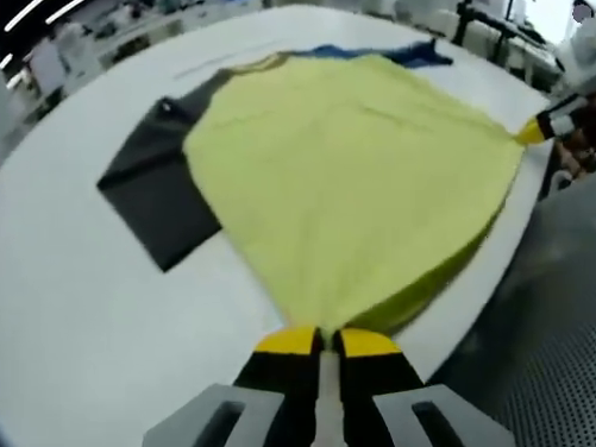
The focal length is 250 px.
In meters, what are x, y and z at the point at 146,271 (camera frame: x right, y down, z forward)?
(-0.121, 0.038, 0.173)

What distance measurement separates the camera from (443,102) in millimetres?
280

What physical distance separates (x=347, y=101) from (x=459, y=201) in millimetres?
180

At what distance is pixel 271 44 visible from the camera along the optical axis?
0.458 meters

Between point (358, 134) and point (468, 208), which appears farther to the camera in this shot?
point (358, 134)

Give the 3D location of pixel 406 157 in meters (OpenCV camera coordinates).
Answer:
(0.102, -0.064, 0.220)

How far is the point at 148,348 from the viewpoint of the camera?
0.138 metres

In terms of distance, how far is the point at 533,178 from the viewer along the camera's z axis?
7.87 inches

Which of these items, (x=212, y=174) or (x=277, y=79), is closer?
(x=212, y=174)

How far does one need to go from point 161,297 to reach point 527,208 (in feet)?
1.118

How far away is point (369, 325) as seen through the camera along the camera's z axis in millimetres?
134

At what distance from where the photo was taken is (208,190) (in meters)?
0.210

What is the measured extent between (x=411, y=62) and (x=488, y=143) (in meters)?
0.260

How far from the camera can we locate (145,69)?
490 millimetres

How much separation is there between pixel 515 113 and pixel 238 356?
0.517 m

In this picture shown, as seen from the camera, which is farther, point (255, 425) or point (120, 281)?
point (120, 281)

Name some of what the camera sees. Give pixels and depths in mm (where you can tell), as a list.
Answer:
- white table [67, 298]
- blue sleeve [405, 56]: 378 mm
- dark grey sleeve [155, 180]: 228 mm

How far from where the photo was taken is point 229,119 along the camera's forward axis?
0.887ft
